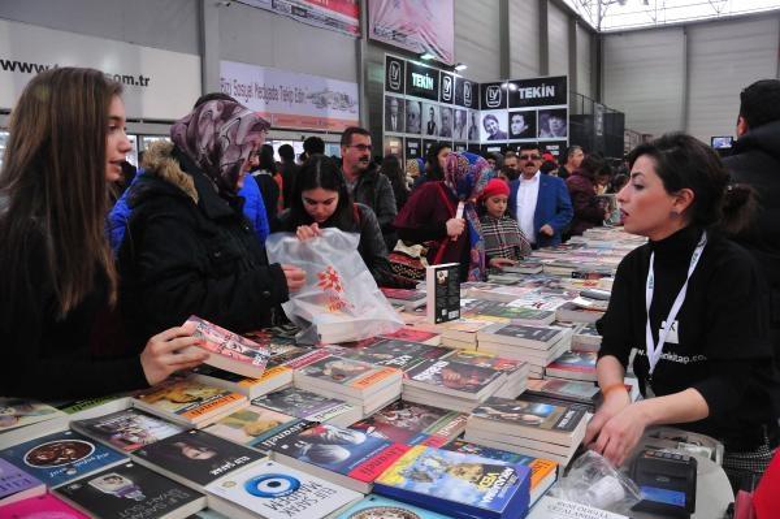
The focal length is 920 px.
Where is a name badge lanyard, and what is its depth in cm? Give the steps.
Pixel: (675, 307)
Edges: (648, 384), (705, 232)
Apparent size = sqrt((705 - 648)^2 + (384 - 232)^2) = 162 px
Physical size: about 36.6 cm
Depth = focal length * physical size / apparent size = 920 * 36.6 / 162 = 207.9 cm
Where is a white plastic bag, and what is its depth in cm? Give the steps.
Pixel: (333, 289)
Edges: (285, 233), (372, 336)
Apparent size = sqrt((372 - 285)^2 + (336 - 233)^2) = 135 px
Physical size: about 37.0 cm
Depth = focal length * physical size / apparent size = 920 * 37.0 / 135 = 252.1 cm
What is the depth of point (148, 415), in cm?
191.8
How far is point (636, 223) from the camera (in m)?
2.097
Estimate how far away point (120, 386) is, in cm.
195.3
